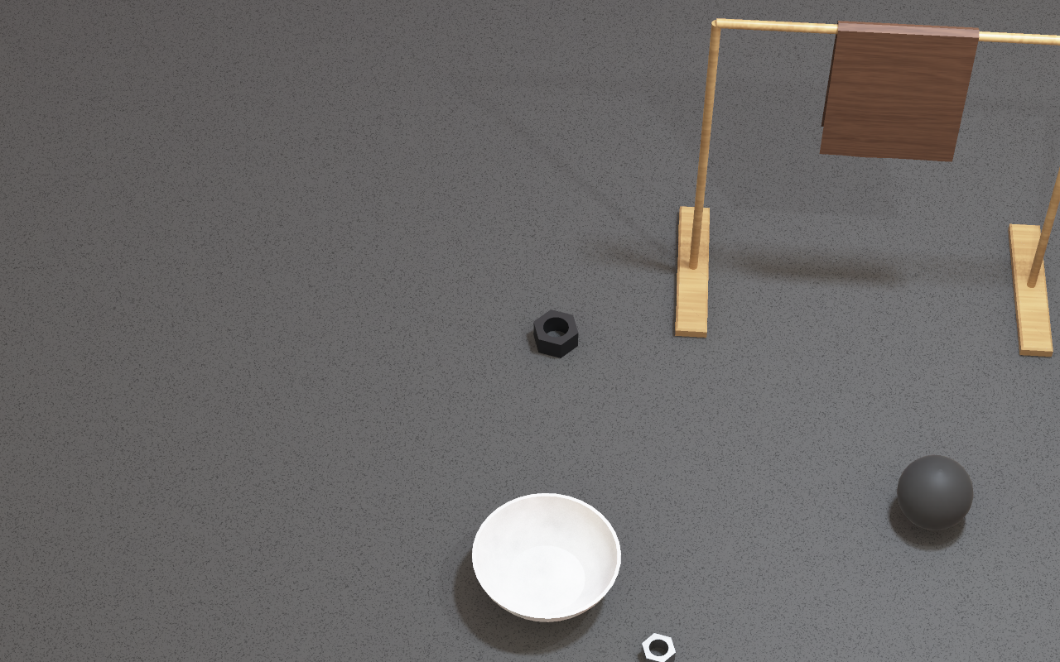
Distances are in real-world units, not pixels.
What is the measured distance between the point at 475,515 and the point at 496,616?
10.6cm

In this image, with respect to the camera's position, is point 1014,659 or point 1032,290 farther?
point 1032,290

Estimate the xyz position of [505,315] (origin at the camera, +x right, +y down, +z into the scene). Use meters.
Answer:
(-0.024, -0.015, 2.102)

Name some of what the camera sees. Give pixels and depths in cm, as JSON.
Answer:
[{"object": "ball", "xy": [935, 492], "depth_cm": 190.0}]

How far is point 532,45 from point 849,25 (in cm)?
54.4

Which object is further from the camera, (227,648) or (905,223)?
(905,223)

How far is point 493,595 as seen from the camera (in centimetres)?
185.3

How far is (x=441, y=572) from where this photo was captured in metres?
1.918

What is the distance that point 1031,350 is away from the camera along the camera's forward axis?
206.5 cm

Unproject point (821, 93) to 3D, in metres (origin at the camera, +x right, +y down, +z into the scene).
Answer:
(0.306, -0.249, 2.294)

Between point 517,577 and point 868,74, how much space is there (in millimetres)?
535

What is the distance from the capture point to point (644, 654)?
1.854m

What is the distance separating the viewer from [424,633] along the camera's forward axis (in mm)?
1879

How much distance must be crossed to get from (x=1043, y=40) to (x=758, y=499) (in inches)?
18.67

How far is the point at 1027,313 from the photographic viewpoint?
2.091 meters

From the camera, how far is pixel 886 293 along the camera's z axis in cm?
212.2

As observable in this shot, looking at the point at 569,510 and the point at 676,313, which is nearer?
the point at 569,510

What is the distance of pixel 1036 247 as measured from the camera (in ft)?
7.033
